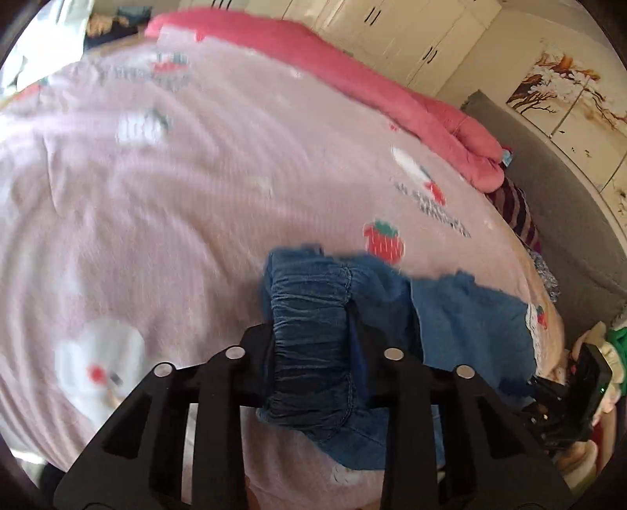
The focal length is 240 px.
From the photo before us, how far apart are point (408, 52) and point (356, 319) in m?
2.990

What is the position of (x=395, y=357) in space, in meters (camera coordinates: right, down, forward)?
(0.028, 0.037, 0.073)

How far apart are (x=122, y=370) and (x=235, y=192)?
16.8 centimetres

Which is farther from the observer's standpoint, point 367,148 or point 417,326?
point 367,148

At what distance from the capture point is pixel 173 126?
0.212 m

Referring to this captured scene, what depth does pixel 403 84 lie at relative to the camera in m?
2.159

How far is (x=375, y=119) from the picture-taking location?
21.49 inches

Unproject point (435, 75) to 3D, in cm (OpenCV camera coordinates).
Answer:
(144.1, -206.2, 201.5)

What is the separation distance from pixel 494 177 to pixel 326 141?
107.4 cm

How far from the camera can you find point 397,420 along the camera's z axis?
0.159 ft

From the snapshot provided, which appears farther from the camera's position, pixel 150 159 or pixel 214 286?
pixel 150 159

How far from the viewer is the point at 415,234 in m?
0.313

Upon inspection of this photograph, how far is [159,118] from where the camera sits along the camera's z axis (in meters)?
0.206

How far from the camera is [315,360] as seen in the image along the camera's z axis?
99 mm

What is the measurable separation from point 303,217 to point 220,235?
8.7cm

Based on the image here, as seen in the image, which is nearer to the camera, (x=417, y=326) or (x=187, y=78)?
(x=417, y=326)

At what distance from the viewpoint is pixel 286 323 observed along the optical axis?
4.09 inches

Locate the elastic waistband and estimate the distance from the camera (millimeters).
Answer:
(309, 334), 103 millimeters

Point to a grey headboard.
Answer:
(549, 188)
